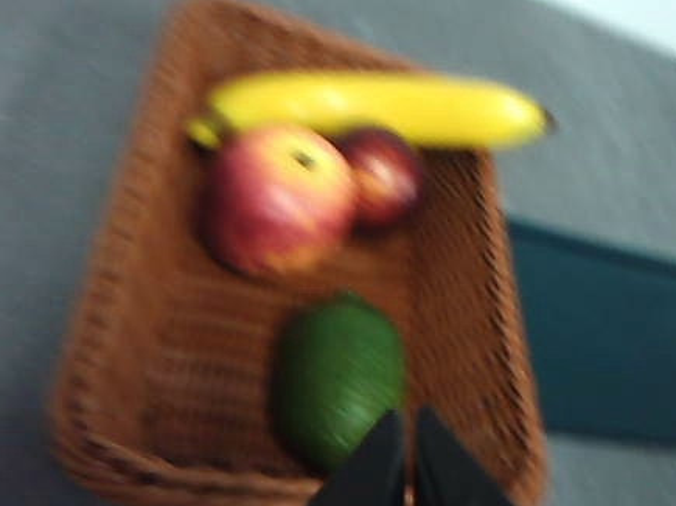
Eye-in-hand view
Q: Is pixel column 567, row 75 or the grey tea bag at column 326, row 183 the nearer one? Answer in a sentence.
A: I don't see a grey tea bag.
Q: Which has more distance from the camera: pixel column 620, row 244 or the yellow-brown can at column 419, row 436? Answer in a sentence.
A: There isn't a yellow-brown can in this view.
